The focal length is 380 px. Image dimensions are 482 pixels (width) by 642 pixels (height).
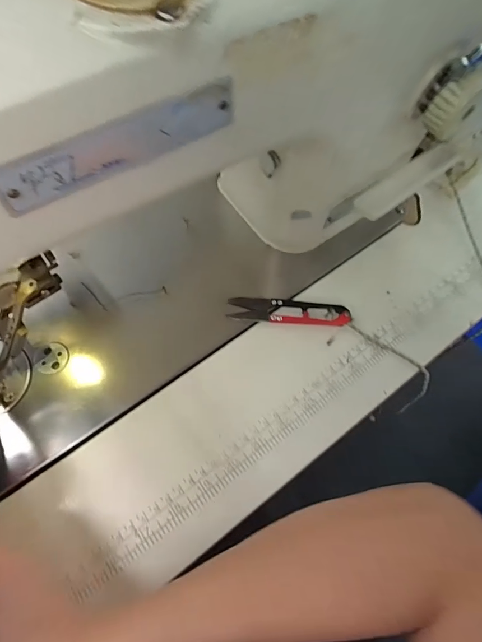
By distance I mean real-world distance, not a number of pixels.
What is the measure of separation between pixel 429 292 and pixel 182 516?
11.43 inches

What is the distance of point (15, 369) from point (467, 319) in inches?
15.74

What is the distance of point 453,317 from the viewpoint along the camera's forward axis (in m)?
0.357

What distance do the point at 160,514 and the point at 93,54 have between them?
27.5cm

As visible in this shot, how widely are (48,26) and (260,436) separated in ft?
0.884

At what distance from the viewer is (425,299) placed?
360 mm

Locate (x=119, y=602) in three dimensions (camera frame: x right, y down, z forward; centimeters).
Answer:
(-7.7, 17.9, 24.3)

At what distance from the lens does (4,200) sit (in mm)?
147

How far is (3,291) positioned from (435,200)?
39.2 centimetres

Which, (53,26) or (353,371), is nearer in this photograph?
(53,26)

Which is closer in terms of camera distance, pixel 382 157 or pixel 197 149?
pixel 197 149

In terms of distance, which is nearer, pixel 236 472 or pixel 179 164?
pixel 179 164

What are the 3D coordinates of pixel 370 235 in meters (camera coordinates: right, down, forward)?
(0.131, -0.086, 0.387)

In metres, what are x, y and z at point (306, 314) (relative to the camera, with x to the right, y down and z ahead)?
(0.058, -0.006, 0.340)

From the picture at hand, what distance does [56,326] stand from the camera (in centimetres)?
32.8

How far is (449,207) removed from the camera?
1.247ft

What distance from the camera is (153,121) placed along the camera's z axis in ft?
0.520

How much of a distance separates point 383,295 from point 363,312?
1.11 inches

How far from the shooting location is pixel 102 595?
9.83 inches

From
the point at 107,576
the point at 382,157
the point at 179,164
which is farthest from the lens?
the point at 382,157

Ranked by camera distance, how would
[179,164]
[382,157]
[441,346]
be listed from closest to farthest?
[179,164], [382,157], [441,346]

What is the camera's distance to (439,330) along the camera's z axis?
343 mm

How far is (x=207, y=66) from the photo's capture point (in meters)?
0.156
